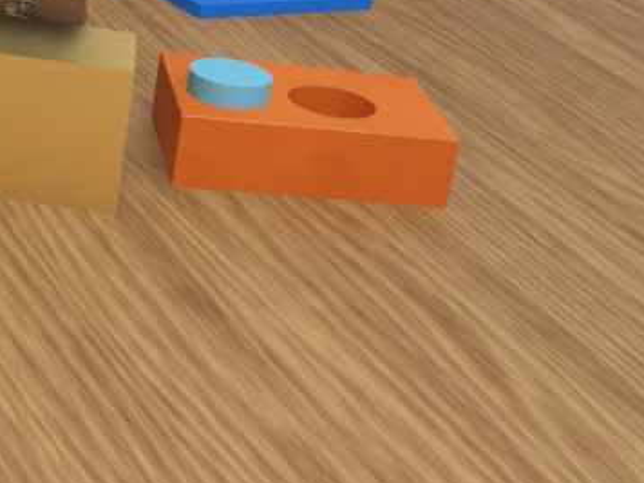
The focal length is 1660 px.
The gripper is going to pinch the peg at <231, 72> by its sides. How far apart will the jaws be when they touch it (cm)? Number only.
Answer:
3.5
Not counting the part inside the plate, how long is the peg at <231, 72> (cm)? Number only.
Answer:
1.0
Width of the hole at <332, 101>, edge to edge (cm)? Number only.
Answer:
3.8
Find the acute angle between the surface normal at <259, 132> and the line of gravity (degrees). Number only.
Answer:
89
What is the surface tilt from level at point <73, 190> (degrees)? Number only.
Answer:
90
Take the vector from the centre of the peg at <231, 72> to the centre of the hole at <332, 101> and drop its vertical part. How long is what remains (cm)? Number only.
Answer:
4.6
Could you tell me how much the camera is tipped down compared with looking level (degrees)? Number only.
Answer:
24
